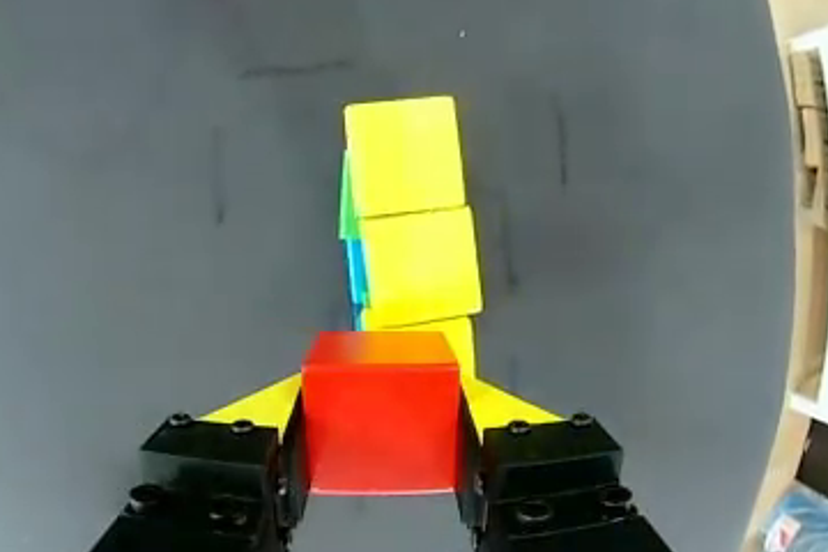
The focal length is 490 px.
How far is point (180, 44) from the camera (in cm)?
20.9
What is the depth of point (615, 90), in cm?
23.0
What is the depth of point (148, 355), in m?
0.208
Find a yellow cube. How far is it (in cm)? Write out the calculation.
Pixel: (401, 141)
Edge pixels: (398, 102), (410, 211)
Apparent size = sqrt((410 - 398)^2 + (211 - 102)^2) = 110 px
Actual size: about 3.0 cm
Depth = focal length * actual size / apparent size = 490 * 3.0 / 110 = 13.4 cm
